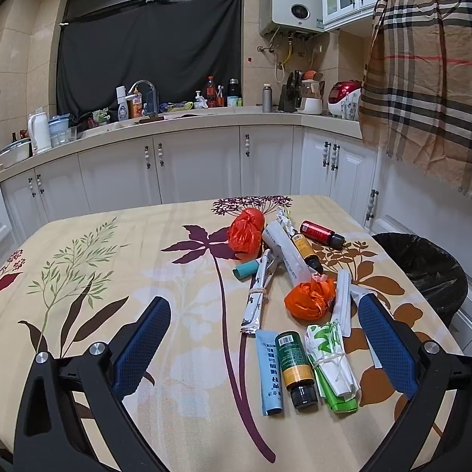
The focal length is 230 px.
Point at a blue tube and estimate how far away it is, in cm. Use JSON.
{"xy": [269, 369], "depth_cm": 16.8}
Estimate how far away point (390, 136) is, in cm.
55.7
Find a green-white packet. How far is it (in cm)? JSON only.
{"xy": [330, 362], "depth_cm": 16.3}
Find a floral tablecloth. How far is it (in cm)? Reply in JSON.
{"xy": [108, 284], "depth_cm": 25.9}
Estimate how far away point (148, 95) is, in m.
1.233
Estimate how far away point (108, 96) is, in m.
1.172
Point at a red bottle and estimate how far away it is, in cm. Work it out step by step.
Pixel: (320, 233)
Opposite edges: (300, 226), (343, 244)
Apparent size = √((343 − 300)² + (244 − 226)²) = 47 px
True size ≈ 7.3 cm
Depth = focal length × true size ÷ apparent size = 230 × 7.3 ÷ 47 = 35.7 cm
